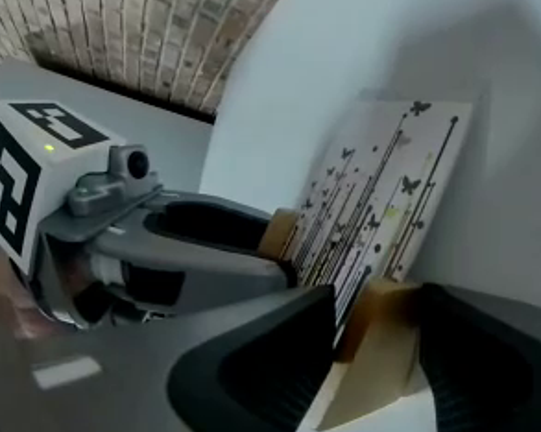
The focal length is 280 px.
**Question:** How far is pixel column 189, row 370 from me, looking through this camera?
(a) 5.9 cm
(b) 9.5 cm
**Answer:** a

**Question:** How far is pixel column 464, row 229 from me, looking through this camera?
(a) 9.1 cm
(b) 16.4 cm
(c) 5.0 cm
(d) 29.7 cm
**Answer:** a

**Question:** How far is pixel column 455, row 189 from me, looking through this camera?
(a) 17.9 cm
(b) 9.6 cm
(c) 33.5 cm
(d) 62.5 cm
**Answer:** b

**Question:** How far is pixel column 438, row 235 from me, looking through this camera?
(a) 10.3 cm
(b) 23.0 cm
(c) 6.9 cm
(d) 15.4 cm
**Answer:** a

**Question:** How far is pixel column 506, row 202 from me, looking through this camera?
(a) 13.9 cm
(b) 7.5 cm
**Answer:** b

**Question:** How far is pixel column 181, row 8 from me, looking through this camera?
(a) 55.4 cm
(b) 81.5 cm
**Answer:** a

